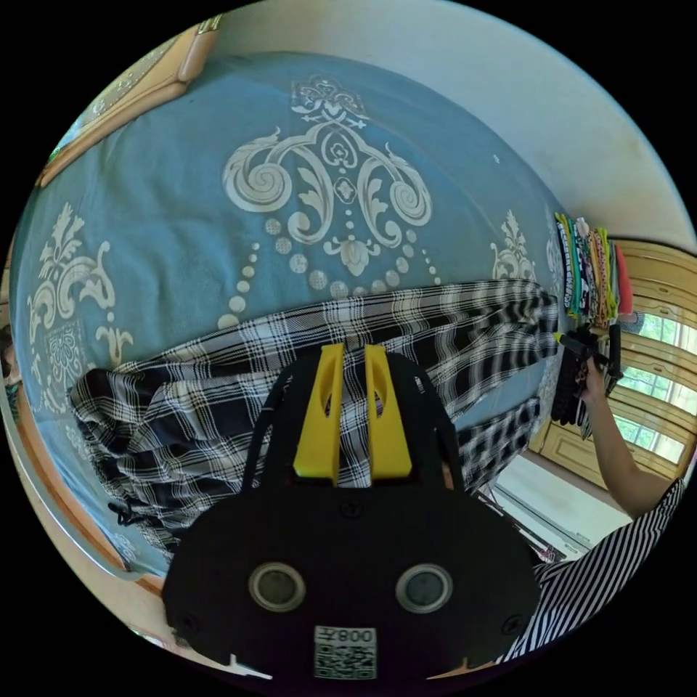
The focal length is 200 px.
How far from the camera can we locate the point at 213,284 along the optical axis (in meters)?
0.15

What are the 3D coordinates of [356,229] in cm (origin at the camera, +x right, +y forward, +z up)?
(0.6, 18.6, 12.9)

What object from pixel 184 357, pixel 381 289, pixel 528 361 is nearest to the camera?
pixel 184 357

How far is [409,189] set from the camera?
196 millimetres

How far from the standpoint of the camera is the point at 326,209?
169 mm

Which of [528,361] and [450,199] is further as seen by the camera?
[528,361]

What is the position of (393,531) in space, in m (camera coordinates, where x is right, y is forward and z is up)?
(0.011, 0.041, -0.047)

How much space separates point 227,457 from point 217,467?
0.02 metres

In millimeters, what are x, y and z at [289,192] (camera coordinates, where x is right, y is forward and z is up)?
(-58, 151, 153)

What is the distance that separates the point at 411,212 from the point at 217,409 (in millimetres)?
299

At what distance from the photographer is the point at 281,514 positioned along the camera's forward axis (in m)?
0.04

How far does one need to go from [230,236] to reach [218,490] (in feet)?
0.88

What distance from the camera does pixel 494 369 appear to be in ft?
1.05

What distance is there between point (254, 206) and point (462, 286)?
269 mm

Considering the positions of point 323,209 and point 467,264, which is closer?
point 323,209

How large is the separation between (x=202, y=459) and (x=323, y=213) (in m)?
0.28

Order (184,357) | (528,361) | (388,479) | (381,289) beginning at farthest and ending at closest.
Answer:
(528,361) → (381,289) → (184,357) → (388,479)

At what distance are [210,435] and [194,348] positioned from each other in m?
0.08

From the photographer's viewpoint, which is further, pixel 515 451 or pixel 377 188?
pixel 515 451

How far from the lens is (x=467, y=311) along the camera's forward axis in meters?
0.26

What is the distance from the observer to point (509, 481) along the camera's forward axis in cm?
162.7

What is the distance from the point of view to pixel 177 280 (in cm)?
13.2

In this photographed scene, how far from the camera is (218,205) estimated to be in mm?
129
